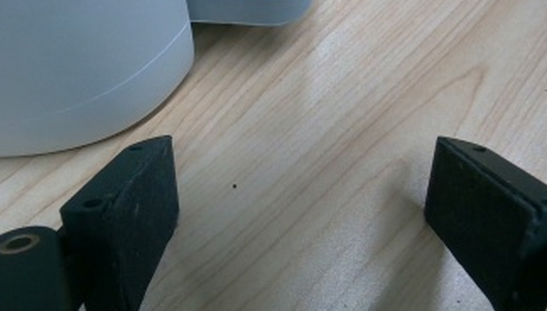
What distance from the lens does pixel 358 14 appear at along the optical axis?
0.140 m

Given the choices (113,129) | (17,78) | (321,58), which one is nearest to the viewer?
(17,78)

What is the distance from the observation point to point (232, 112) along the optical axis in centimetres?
12.0

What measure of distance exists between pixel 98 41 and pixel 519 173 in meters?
0.093

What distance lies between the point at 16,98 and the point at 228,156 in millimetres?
55

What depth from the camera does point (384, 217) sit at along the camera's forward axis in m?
0.103

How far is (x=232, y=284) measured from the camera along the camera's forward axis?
0.095 m

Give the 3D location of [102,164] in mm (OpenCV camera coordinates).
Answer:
(-52, 3, 111)

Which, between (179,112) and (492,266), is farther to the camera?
(179,112)

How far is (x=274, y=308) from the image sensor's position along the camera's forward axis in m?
0.092

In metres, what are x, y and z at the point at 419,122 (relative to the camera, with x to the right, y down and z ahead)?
(0.047, -0.011, 0.118)

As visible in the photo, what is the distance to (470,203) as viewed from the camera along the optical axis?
0.075m

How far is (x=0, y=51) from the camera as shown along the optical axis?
7.7 centimetres

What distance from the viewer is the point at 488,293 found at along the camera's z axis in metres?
0.070

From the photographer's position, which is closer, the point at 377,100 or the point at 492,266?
the point at 492,266

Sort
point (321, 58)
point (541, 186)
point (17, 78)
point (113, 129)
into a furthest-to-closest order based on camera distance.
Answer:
point (321, 58)
point (113, 129)
point (17, 78)
point (541, 186)

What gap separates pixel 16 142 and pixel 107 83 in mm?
32

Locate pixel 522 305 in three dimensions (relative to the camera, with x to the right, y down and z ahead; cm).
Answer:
(4.6, 2.7, 6.5)

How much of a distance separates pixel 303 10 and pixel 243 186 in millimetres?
55

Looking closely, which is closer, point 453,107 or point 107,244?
point 107,244

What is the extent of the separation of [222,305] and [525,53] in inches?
5.31

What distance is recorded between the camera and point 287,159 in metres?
0.112
